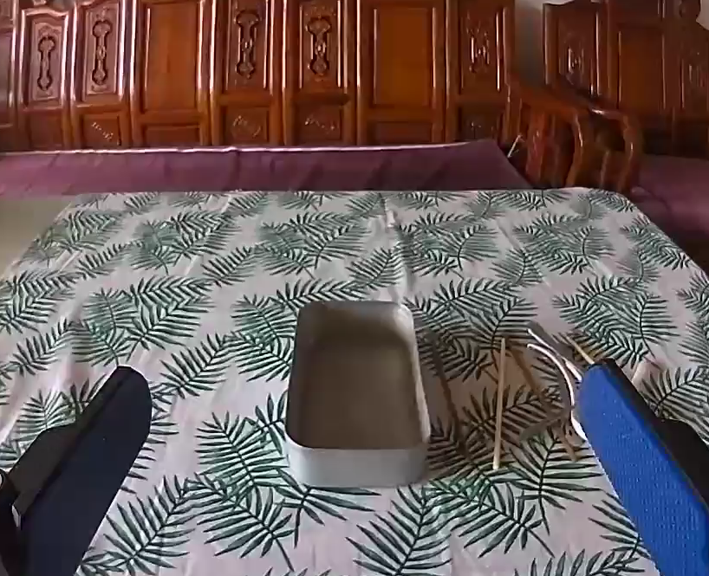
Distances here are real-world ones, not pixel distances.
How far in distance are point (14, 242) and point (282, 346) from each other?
54.3cm

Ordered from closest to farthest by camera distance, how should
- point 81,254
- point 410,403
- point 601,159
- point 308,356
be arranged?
point 410,403, point 308,356, point 81,254, point 601,159

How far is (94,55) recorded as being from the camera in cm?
143.0

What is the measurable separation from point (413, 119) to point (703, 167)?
973mm

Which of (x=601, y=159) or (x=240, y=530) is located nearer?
(x=240, y=530)

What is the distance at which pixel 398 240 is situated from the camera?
814 millimetres

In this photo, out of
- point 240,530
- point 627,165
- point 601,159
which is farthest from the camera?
point 601,159

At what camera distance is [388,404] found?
0.527 m

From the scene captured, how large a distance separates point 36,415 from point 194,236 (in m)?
0.411

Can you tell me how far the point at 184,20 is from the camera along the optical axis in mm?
1405

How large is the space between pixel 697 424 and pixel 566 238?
420 millimetres

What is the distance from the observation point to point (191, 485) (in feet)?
1.422

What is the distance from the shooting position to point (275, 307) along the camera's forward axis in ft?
2.179

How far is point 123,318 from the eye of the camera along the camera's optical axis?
630mm

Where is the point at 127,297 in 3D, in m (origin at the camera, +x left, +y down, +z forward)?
(0.301, 0.019, 0.667)

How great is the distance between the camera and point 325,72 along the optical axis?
4.832 ft

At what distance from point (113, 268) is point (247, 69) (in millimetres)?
965

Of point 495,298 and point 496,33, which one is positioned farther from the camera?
point 496,33

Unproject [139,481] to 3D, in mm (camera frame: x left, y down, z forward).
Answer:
(191, 178, 431)

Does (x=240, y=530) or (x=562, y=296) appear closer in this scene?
(x=240, y=530)

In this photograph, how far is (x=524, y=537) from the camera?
39.3 centimetres

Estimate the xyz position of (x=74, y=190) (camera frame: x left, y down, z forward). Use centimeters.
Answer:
(72.8, -23.5, 123.4)

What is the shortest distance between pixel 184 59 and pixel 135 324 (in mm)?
1131
